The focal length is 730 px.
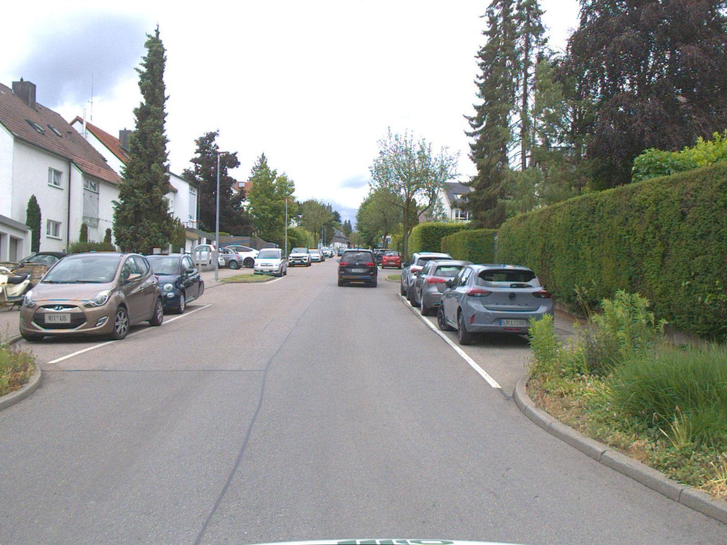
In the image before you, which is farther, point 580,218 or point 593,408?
point 580,218

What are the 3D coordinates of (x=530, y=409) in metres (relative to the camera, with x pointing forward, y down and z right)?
(7.80, 1.39, 1.77)

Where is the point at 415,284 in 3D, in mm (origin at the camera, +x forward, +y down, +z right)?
(22311, 356, 1595)

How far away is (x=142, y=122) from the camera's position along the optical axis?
40382mm

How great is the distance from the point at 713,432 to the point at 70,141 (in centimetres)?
4608

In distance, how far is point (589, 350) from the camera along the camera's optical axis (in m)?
8.77

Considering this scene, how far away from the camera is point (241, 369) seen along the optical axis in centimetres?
1005

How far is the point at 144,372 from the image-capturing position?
974 centimetres

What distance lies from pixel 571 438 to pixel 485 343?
7031 mm

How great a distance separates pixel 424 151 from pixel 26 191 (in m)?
20.9

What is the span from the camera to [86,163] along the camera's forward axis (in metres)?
43.7

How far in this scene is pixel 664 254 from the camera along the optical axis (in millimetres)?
12313

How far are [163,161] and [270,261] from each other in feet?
26.4

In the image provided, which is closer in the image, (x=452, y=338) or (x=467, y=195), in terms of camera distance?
(x=452, y=338)

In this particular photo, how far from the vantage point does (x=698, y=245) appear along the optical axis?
11.1 meters

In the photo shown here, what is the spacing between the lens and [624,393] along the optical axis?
6.75 metres

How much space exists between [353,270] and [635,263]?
19.3 metres

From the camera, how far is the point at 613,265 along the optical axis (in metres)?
14.6

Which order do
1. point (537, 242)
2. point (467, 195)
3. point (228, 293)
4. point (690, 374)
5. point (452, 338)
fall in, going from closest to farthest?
1. point (690, 374)
2. point (452, 338)
3. point (537, 242)
4. point (228, 293)
5. point (467, 195)

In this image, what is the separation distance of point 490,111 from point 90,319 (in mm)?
34154

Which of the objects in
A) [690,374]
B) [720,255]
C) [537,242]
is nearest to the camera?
[690,374]

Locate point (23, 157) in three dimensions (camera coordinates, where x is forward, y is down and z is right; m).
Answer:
(37.33, -5.58, -17.38)

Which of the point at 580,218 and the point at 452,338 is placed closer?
the point at 452,338
